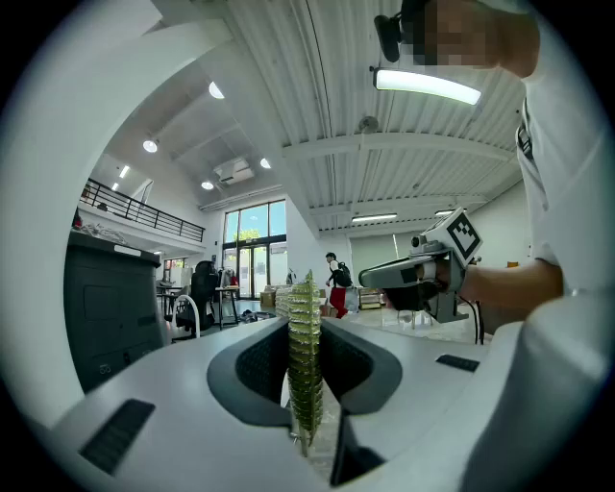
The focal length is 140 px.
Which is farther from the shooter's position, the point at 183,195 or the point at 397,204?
the point at 183,195

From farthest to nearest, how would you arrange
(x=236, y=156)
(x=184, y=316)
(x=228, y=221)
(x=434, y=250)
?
(x=228, y=221)
(x=236, y=156)
(x=184, y=316)
(x=434, y=250)

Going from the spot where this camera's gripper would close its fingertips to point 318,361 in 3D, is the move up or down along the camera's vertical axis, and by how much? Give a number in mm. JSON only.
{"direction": "down", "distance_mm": 27}

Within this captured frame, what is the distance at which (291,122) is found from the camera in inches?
53.14

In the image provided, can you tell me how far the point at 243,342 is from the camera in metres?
0.068

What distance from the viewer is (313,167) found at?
2.106m

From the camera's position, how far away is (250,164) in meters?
4.867

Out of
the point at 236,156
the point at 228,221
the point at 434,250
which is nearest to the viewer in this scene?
the point at 434,250

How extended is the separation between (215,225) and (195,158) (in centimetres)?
302.3

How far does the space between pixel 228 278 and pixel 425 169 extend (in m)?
6.531

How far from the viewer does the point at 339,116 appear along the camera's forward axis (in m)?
1.280

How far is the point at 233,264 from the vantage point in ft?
18.618

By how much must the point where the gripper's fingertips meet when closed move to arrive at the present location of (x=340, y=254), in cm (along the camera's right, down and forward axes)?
(126.2, 21.8, 473.9)

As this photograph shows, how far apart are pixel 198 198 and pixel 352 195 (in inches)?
266.77

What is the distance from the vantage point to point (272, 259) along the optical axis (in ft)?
18.006

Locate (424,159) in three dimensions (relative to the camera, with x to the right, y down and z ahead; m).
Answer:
(1.982, -1.419, 1.760)

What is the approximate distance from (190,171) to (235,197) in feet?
7.339

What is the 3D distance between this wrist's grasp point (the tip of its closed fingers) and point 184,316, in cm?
199.6

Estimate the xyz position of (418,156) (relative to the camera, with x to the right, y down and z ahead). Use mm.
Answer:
(1814, -1425, 1711)

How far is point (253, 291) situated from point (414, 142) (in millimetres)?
6075

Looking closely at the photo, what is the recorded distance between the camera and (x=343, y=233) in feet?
16.409

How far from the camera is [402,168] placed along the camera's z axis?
6.761 feet

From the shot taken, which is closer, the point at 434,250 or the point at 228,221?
the point at 434,250

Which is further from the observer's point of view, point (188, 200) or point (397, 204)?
point (188, 200)

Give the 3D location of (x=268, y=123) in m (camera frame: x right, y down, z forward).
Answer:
(-0.360, -1.275, 1.216)

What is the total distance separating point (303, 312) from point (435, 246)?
21.0cm

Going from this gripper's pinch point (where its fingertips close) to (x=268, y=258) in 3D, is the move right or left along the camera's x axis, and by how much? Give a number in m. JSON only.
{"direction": "left", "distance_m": 1.351}
